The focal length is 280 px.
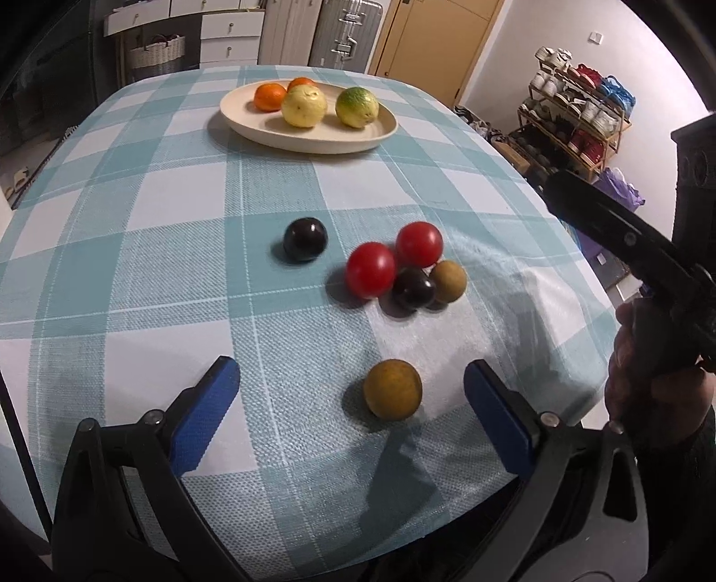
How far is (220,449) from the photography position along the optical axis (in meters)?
0.12

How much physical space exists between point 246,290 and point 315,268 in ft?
0.18

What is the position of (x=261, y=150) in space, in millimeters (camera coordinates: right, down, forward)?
(-102, -148, 277)

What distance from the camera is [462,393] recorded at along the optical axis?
0.570ft

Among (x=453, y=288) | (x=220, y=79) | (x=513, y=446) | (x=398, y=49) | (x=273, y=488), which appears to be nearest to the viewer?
(x=513, y=446)

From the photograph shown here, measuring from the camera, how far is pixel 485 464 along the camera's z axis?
0.14 meters

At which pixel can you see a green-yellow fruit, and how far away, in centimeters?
(357,108), 31.5 centimeters

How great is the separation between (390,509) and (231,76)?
0.72 meters

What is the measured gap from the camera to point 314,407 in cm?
14.7

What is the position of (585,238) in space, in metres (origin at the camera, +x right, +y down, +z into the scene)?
(1.630, -0.293, 1.382)

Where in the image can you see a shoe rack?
(577, 126)

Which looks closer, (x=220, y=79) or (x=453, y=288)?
(x=453, y=288)

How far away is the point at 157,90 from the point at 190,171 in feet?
1.29

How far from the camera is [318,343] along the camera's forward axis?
0.17m

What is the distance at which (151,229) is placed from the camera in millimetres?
184

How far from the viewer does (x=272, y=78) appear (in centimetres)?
45.8

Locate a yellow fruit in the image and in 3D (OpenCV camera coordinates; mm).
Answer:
[304, 106], at (-55, -206, 277)

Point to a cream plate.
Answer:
(381, 130)

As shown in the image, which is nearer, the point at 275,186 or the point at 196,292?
the point at 196,292

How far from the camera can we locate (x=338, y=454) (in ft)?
0.44

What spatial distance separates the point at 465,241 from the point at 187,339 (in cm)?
26.7
